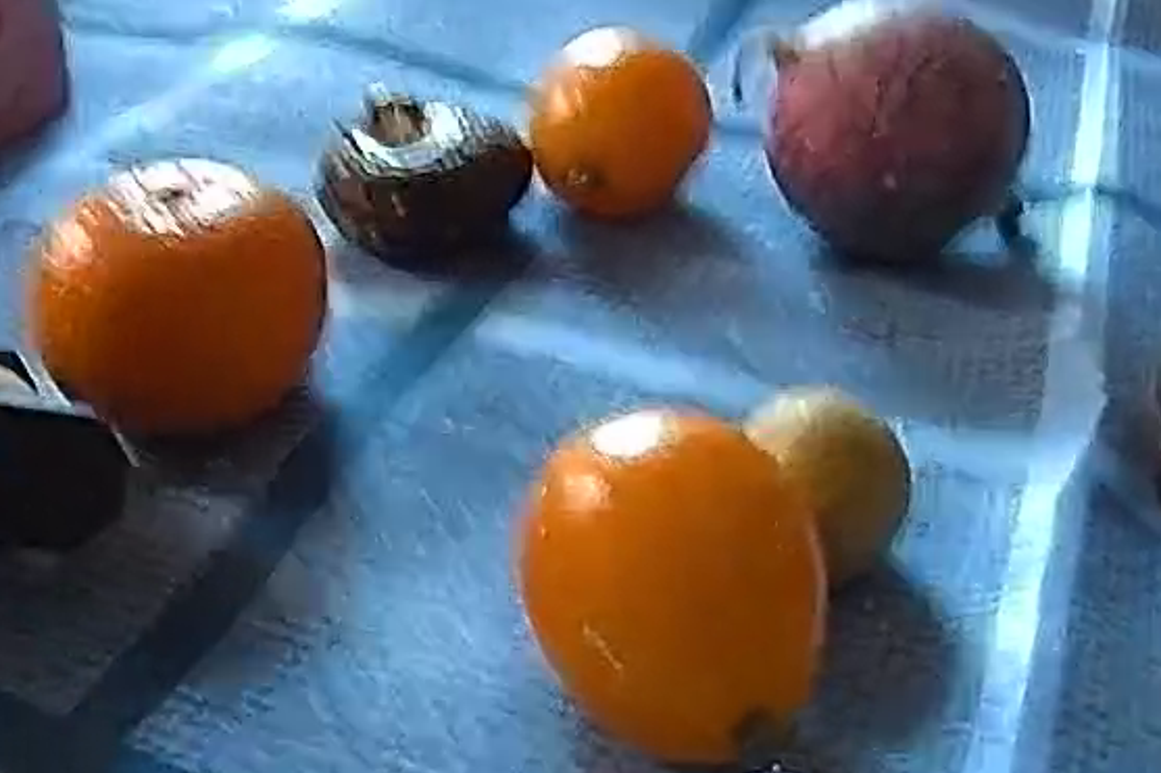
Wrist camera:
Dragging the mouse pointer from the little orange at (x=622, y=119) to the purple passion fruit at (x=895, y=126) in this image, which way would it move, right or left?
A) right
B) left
A)
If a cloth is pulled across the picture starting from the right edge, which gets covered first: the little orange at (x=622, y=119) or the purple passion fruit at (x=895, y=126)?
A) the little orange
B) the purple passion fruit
B)
